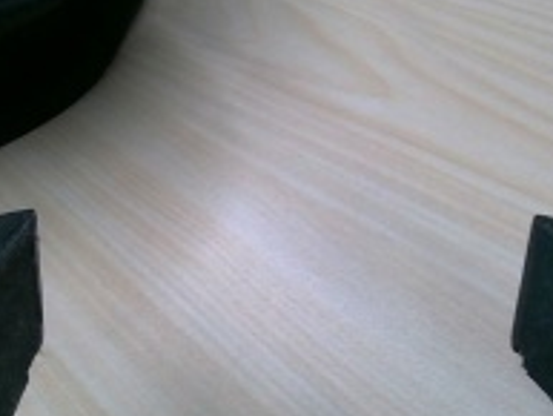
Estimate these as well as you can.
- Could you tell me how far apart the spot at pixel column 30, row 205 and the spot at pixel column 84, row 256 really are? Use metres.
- About 0.030 m
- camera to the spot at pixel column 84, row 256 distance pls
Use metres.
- About 0.177 m
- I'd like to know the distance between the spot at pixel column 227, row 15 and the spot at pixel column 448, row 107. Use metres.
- About 0.094 m
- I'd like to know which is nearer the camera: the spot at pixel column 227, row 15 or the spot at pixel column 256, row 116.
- The spot at pixel column 256, row 116
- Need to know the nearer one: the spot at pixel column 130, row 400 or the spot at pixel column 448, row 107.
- The spot at pixel column 130, row 400
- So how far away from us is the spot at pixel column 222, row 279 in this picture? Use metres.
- About 0.169 m
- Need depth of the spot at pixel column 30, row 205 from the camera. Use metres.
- About 0.191 m
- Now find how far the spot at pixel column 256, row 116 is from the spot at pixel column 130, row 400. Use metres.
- About 0.100 m
